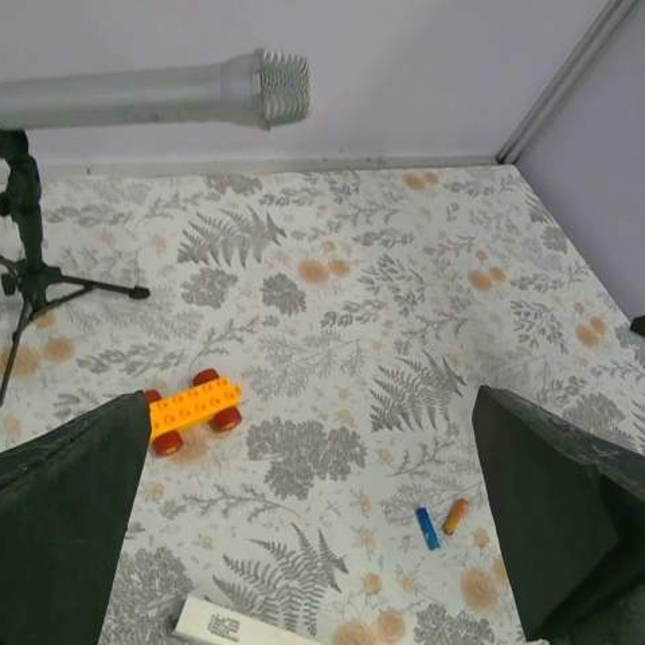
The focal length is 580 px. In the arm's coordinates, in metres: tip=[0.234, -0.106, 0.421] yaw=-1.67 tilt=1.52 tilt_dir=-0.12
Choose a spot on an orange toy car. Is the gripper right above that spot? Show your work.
Orange toy car: pixel (208, 402)
Spot straight below the gripper: (151, 642)
Gap right in the image ~ 0.018 m
Gap up in the image ~ 0.206 m
Image right, in the arm's axes = (cos(yaw), sin(yaw)) = (cos(-1.67), sin(-1.67)) = (-0.099, -0.995)
Image up, in the arm's axes = (-sin(yaw), cos(yaw)) = (0.995, -0.099)
Move = gap right * image right + gap up * image up = 0.018 * (-0.099, -0.995) + 0.206 * (0.995, -0.099) = (0.203, -0.038) m
New position = tip + move = (0.234, -0.106) + (0.203, -0.038) = (0.437, -0.144) m
Distance to move = sqrt(0.203**2 + (-0.038)**2) = 0.207 m
Lined up (within 0.02 m)? 0.207 >= 0.02, so no
